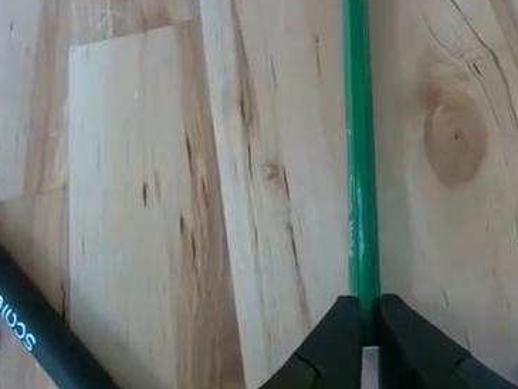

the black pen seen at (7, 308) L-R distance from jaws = 9.1 cm to the left.
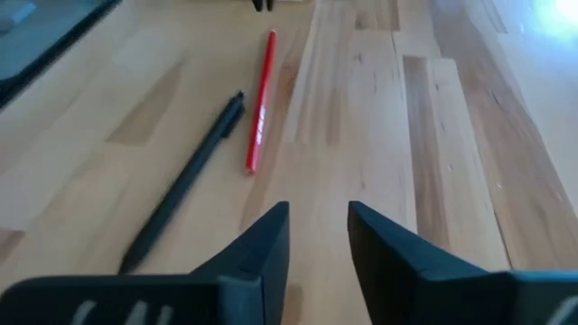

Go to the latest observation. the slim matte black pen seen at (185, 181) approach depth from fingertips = 6.7 cm.
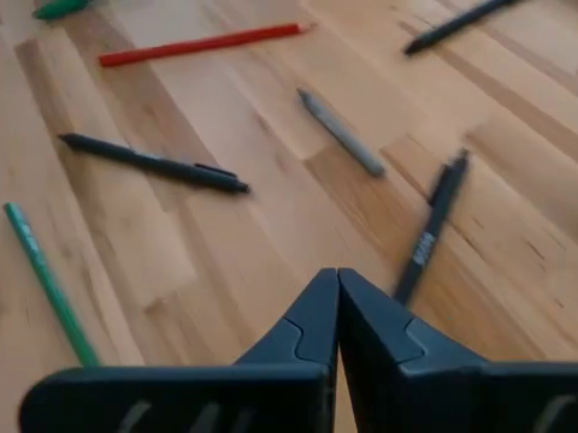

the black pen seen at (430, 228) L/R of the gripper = Right.
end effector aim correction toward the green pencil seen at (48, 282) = 15.4 cm to the left, then 5.5 cm down.
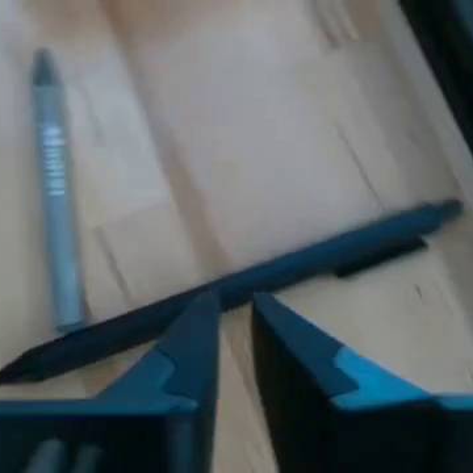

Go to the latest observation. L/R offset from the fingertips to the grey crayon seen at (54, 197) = 5.5 cm to the left.
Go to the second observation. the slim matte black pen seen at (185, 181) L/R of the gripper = Left.
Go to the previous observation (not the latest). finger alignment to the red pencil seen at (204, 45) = 9.0 cm to the left, then 7.5 cm up.
